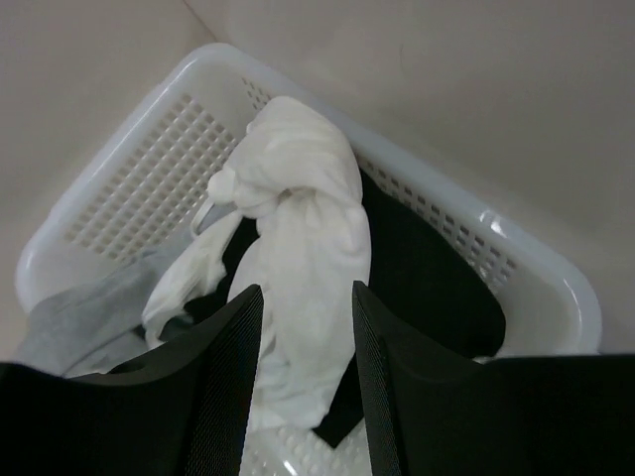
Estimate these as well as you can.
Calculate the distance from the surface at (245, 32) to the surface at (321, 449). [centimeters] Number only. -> 30.8
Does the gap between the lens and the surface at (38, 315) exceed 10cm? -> yes
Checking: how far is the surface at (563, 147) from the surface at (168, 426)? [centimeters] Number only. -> 15.0
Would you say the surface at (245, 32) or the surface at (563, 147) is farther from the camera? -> surface at (245, 32)
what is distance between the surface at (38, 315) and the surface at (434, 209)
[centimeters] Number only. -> 29.4
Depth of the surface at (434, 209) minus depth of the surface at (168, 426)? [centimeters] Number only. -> 17.5
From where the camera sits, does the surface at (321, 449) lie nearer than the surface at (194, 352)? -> no
